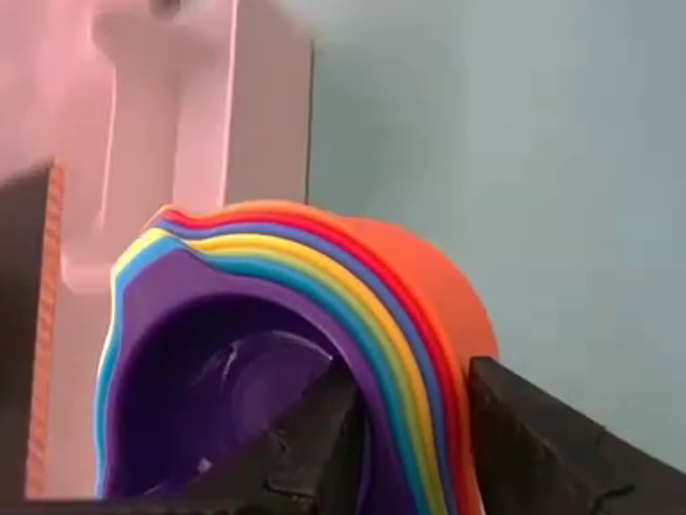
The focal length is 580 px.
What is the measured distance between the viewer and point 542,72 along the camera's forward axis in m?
0.301

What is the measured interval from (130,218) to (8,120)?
7.931ft

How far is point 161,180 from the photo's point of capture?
42.3 cm

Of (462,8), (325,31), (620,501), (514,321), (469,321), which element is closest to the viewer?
(620,501)

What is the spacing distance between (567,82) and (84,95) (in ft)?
7.051

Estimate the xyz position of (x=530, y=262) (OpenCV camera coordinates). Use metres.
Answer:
(0.093, 0.003, 0.284)

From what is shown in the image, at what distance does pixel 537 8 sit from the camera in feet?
1.017

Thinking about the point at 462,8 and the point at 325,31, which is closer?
the point at 462,8

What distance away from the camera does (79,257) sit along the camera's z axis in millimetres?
364

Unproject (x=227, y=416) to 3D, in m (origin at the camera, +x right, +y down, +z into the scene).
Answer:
(-0.023, 0.031, 0.113)

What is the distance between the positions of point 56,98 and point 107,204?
2.134m

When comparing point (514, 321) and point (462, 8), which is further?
point (462, 8)

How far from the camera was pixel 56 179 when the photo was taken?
205.5cm

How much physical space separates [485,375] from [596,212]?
207mm

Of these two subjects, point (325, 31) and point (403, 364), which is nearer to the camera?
point (403, 364)

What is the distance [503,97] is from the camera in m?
0.311

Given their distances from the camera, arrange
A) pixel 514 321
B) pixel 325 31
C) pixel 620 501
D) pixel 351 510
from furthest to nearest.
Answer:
pixel 325 31 > pixel 514 321 > pixel 351 510 > pixel 620 501

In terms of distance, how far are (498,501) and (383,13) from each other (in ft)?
1.116

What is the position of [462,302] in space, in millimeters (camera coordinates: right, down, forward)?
(22, 8, 104)

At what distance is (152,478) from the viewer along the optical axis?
108 millimetres

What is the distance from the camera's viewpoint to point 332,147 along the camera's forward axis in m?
0.369

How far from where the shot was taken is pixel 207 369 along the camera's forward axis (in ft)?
0.372

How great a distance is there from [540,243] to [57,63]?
7.961ft
